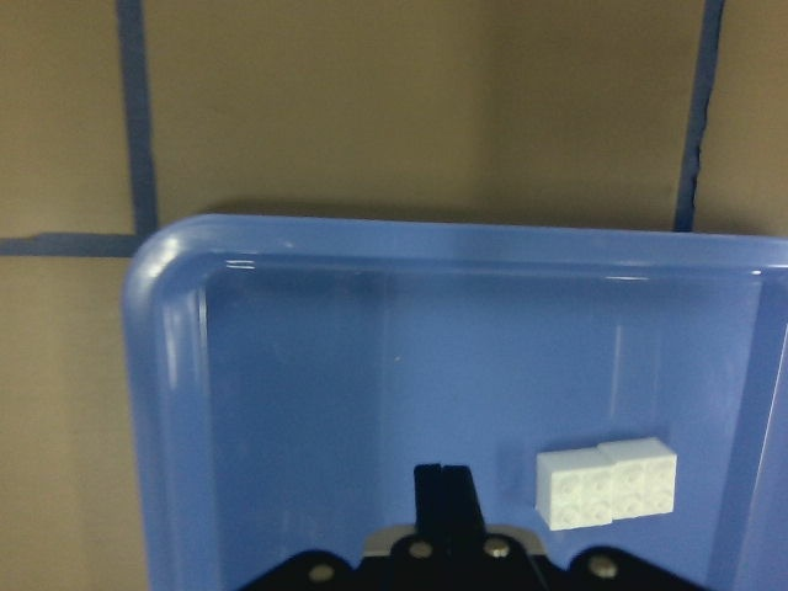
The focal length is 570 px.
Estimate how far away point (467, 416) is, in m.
0.279
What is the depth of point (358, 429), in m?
0.273
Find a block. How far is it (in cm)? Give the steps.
Location: (573, 477)
Opposite edges: (574, 450), (574, 527)
Size in pixels = 527 - 450 = 77 px
Physical size ≈ 3.7 cm
Distance = focal length · physical size / size in pixels = 570 · 3.7 / 77 = 27.4 cm
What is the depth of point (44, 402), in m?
0.255
